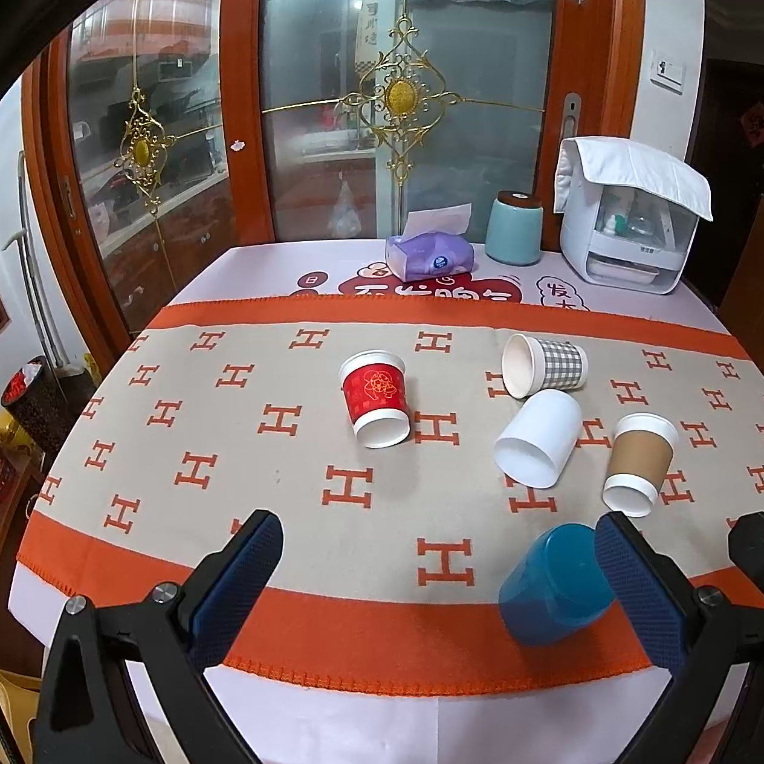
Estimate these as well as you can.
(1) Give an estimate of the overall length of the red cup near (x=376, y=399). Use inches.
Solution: about 4 inches
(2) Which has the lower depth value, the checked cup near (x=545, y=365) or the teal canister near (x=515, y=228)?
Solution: the checked cup
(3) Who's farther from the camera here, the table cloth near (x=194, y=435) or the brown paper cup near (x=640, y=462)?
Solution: the table cloth
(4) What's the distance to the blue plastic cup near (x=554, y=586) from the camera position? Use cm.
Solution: about 19 centimeters
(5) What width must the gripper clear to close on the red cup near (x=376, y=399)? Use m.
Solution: about 0.06 meters
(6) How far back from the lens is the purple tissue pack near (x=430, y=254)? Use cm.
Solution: about 60 centimeters
